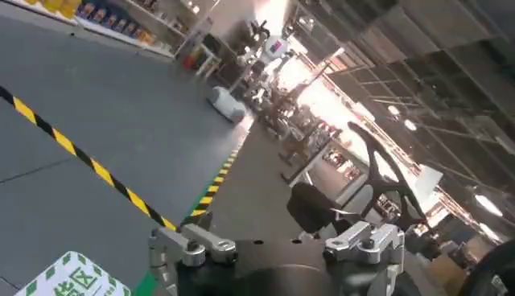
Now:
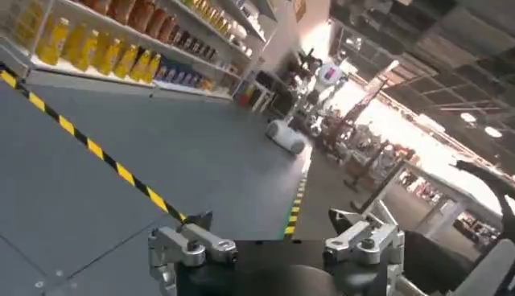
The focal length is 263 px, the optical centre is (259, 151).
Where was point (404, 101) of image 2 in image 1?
[345, 89]
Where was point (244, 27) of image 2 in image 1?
out of view
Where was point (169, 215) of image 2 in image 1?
[78, 159]
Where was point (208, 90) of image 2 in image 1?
[146, 43]
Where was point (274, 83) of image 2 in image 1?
[222, 49]
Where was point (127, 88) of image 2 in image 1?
[38, 17]
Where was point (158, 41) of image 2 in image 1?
out of view
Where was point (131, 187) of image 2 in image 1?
[32, 125]
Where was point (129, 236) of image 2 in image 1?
[19, 173]
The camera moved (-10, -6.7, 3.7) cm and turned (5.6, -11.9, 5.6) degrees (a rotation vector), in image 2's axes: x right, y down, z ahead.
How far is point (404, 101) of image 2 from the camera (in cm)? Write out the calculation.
In image 1: (345, 89)
Lens distortion: small
With the camera's turn undone = (345, 89) rotated by (-5.6, 11.9, -5.6) degrees = (402, 100)
Disparity in x = 402 − 404 = -2 px, too small to triangulate
Estimated depth ≈ 633.9 cm
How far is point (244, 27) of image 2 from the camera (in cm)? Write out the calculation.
In image 1: out of view, so can't triangulate
Estimated depth ≈ 327.9 cm
